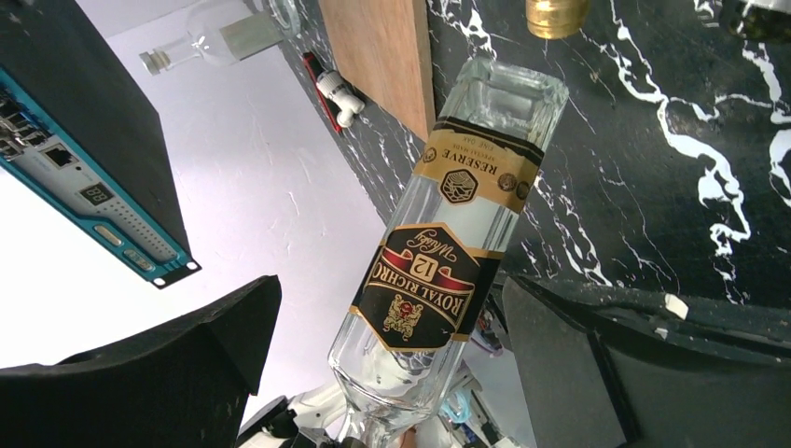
Prompt: Which side of the gold cap at column 550, row 27 would you tap to send it away from the middle of the picture, right or left?
Response: Left

Prompt: If the items were numbered upward starting from the bottom of the picture, which of the gold cap at column 550, row 27 or the whisky bottle at column 408, row 326 gets the smaller number?
Response: The whisky bottle

Prompt: A tray lid slides in from the camera's right side. Which is hidden last: the whisky bottle at column 408, row 326 or the gold cap at column 550, row 27?
Response: The whisky bottle

